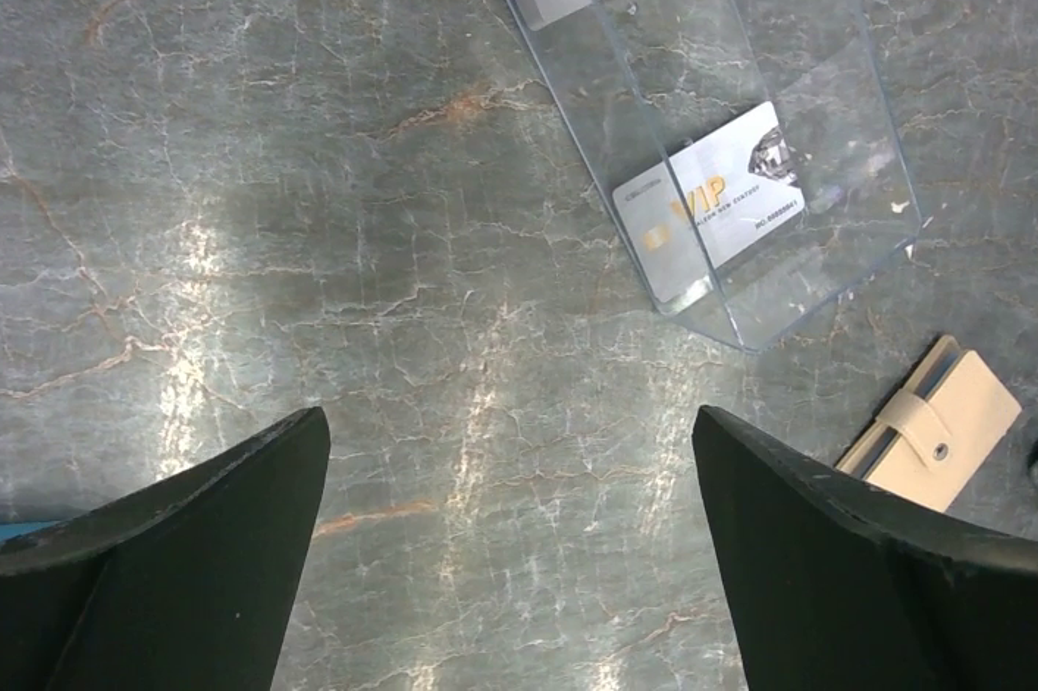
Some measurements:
<question>If this photo were cut into a left photo and a right photo, which one, right or left, would the VIP credit card @ (x=734, y=170) mostly be missing from?</question>
<answer>Left.</answer>
<question>If you cut the photo in half but wanted to keep the VIP credit card @ (x=734, y=170), which half would you keep, left or right?</question>
<answer>Right.</answer>
